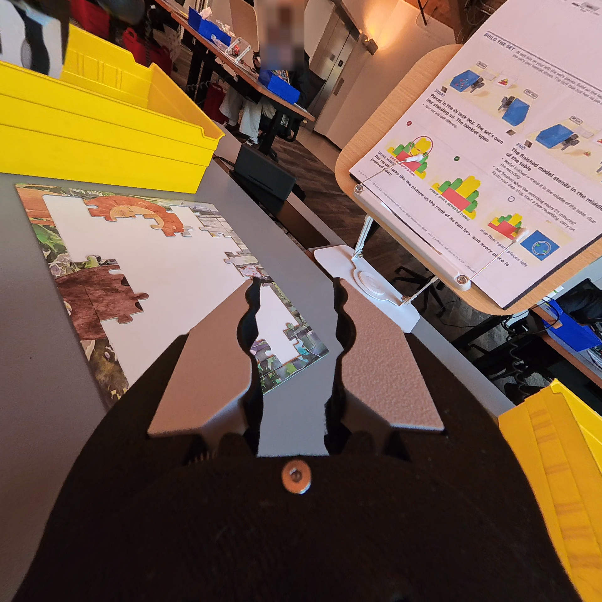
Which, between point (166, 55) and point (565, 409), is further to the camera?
point (166, 55)

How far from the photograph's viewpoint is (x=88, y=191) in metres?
0.287

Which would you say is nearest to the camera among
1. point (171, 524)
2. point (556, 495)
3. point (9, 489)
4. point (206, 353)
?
point (171, 524)

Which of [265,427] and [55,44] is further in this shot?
[55,44]

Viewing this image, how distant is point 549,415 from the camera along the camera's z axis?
0.330 meters

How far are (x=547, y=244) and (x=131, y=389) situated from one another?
0.421m

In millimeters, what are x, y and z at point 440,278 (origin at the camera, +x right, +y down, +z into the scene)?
(192, -30, 347)

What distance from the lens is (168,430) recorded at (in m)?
0.062

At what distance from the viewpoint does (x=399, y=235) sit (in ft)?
1.199

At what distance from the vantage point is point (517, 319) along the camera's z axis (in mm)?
2025

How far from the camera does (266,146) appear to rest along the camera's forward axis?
90.07 inches

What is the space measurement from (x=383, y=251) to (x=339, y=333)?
320.1 cm

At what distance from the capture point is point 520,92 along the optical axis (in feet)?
1.015

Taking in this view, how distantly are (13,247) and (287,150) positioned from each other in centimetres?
455.1

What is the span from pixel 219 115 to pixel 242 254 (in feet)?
11.068

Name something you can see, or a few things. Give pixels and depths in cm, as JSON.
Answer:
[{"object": "partly built puzzle", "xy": [153, 270], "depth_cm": 26.0}, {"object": "wooden stand", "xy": [381, 116], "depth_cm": 37.8}, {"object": "grey table", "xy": [32, 374], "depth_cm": 15.9}, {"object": "yellow bin", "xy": [107, 130], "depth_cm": 26.6}]

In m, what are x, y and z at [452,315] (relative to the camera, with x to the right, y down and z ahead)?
(1.691, 0.159, 2.811)

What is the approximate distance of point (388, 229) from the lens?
37.6 cm
